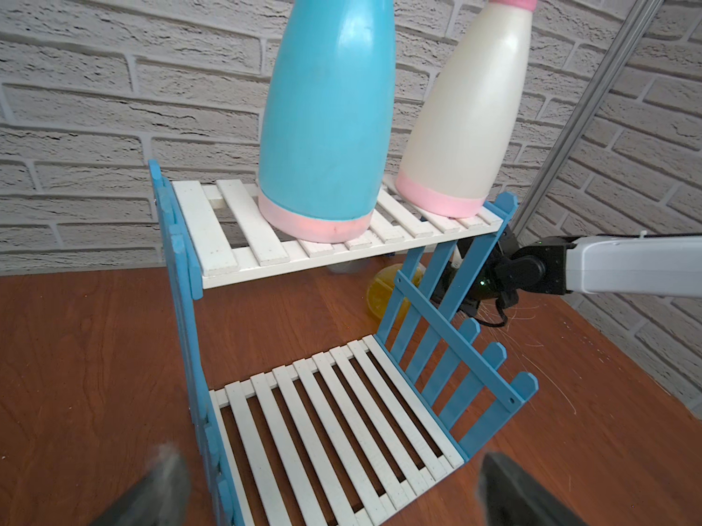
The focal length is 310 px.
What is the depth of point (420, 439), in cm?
40.8
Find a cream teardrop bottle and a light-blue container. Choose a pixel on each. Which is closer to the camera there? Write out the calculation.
Cream teardrop bottle: pixel (460, 134), depth ≈ 24.0 cm
Light-blue container: pixel (330, 103), depth ≈ 15.8 cm
Depths: 15.8 < 24.0
Closer to the camera: light-blue container
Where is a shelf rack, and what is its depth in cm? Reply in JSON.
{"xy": [205, 263], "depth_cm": 16.9}
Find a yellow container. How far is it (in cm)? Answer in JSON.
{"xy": [376, 303], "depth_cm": 59.5}
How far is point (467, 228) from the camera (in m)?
0.277
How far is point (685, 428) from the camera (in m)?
0.538
